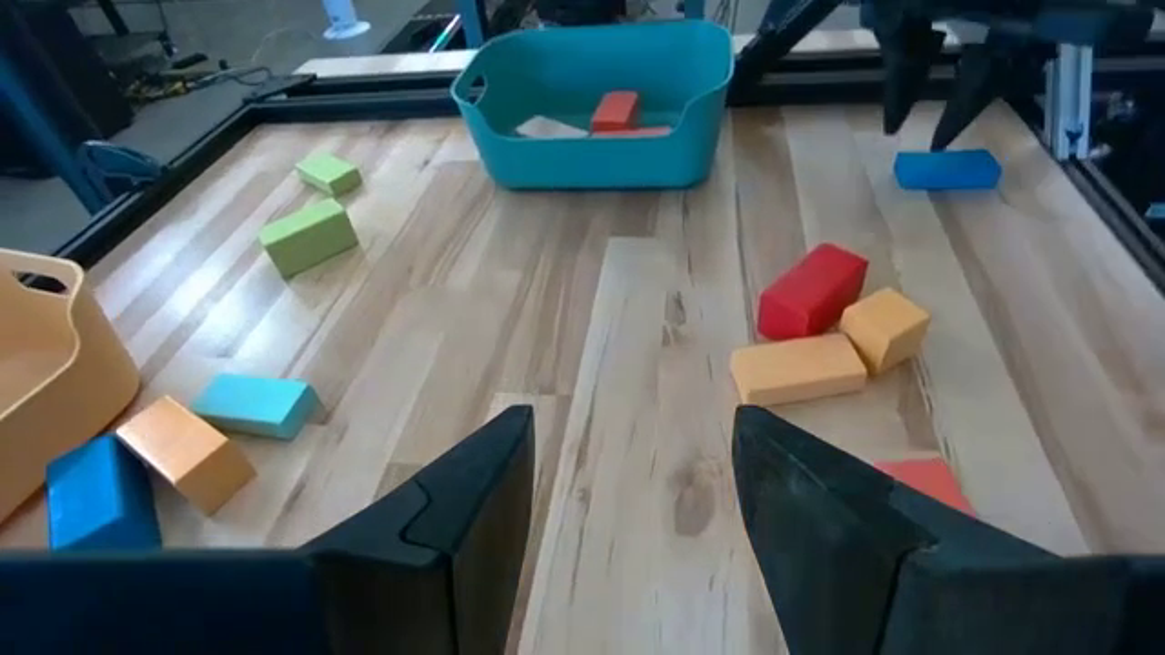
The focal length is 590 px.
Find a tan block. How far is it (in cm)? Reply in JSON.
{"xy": [188, 452], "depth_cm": 28.0}
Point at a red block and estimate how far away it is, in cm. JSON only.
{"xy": [807, 299], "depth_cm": 30.7}
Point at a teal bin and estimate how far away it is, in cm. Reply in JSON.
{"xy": [543, 71], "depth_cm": 51.7}
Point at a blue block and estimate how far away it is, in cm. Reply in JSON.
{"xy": [102, 519], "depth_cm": 25.8}
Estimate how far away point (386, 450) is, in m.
0.30
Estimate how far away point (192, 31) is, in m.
3.67
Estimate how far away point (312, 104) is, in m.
0.61
